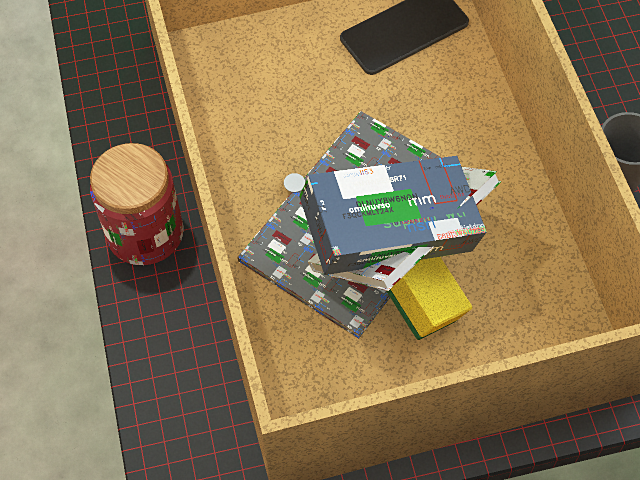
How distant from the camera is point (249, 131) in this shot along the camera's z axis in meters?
1.40

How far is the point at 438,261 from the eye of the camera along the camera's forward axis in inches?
49.64

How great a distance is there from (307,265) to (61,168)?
1.19 m

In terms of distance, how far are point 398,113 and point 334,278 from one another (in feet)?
0.77

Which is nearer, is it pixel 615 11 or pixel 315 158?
pixel 315 158

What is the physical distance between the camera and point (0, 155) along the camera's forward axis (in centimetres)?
238.8

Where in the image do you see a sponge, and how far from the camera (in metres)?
(429, 297), 1.228 metres

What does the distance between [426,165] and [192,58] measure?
0.38 metres

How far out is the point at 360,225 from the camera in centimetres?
116.7

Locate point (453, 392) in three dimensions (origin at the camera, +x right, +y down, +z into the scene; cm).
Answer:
(12.0, 13.7, 108.4)

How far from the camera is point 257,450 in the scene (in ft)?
3.98

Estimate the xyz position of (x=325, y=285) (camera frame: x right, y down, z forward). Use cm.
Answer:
(0.6, 4.9, 128.8)

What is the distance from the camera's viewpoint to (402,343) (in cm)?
126.6

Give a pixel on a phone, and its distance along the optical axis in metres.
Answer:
(402, 32), 1.454 metres

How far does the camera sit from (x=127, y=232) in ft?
4.09

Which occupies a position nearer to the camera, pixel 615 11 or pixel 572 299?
pixel 572 299

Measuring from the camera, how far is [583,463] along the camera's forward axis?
2.07 meters

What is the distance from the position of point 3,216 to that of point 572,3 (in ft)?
4.15

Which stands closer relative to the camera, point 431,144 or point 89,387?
point 431,144
